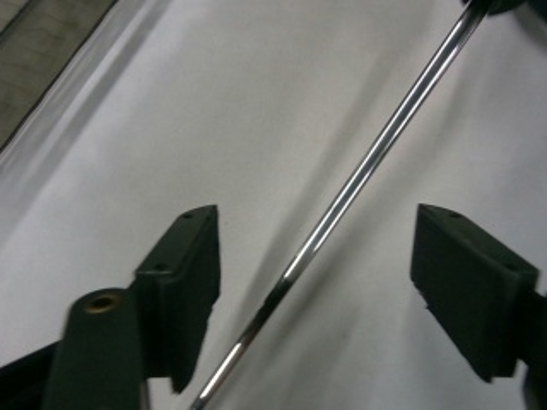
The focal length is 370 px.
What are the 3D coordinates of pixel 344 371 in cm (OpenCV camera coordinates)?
(2.3, 5.4, 12.0)

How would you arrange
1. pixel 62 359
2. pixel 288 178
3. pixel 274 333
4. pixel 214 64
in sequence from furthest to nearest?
pixel 214 64 > pixel 288 178 > pixel 274 333 > pixel 62 359

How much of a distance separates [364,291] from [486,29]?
5.34 inches

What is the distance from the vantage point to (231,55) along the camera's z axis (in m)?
0.171

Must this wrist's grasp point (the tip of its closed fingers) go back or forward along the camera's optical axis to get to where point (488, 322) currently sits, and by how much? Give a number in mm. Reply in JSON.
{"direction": "back", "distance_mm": 44}

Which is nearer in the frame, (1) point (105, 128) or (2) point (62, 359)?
(2) point (62, 359)

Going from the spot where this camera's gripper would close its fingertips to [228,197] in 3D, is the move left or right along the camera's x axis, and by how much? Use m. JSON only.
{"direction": "left", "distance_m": 0.032}

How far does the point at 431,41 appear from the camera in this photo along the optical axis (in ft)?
0.547

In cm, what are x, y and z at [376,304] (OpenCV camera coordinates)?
(3.6, 3.5, 12.7)

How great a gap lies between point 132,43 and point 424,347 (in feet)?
0.591

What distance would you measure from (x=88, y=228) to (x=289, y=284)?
0.265 feet

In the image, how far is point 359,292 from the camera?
0.129 metres

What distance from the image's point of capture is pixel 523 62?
15.9cm

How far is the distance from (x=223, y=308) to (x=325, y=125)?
83mm

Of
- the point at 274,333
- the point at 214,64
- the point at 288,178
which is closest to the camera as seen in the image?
the point at 274,333

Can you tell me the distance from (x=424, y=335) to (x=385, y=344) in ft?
0.045

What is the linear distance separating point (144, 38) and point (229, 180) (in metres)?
0.088

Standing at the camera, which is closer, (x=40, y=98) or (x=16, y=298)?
(x=16, y=298)

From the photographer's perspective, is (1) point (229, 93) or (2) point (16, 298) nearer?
(2) point (16, 298)

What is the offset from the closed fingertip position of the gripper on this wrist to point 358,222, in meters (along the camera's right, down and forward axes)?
(0.017, 0.000, 0.026)

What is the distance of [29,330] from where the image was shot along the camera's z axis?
132mm

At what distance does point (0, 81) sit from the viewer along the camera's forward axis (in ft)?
0.478

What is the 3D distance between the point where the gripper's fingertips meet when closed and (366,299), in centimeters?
3.6

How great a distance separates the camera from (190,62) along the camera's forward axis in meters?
0.171

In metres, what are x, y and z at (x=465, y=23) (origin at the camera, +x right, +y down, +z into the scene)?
(0.063, -0.059, 0.118)

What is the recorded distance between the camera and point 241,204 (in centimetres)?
14.4

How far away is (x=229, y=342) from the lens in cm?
12.6
